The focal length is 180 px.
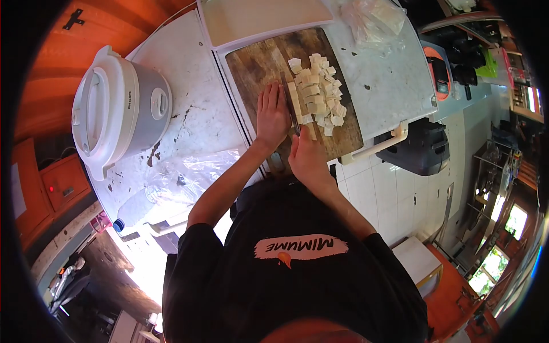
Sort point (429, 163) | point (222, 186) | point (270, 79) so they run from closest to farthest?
point (222, 186) → point (270, 79) → point (429, 163)

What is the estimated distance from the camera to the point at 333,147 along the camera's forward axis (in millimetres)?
495

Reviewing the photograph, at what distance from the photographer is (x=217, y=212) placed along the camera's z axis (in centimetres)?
35.2

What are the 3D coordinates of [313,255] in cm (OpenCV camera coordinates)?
(4.6, 11.9, 22.9)

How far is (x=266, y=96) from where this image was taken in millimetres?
391

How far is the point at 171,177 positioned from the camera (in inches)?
19.13

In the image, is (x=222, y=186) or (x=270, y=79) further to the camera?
(x=270, y=79)

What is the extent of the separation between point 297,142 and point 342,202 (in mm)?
152

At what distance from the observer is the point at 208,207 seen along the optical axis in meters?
0.345

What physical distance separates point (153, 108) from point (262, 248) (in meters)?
0.383

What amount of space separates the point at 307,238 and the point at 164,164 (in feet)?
1.576

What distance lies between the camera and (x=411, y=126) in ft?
2.804

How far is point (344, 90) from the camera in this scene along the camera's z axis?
1.435 feet

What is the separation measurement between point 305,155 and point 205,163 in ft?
1.001

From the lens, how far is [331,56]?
15.98 inches

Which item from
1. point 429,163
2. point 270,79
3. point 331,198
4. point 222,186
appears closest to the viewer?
point 331,198

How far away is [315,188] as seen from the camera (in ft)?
1.055

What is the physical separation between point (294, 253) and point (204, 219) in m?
0.210

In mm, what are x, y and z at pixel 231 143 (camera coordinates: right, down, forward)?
(-143, -82, 479)

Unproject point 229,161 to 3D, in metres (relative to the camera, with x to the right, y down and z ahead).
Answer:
(-0.148, -0.033, 0.489)

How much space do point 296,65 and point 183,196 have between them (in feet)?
1.709

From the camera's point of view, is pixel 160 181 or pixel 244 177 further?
pixel 160 181

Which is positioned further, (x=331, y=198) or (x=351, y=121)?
(x=351, y=121)
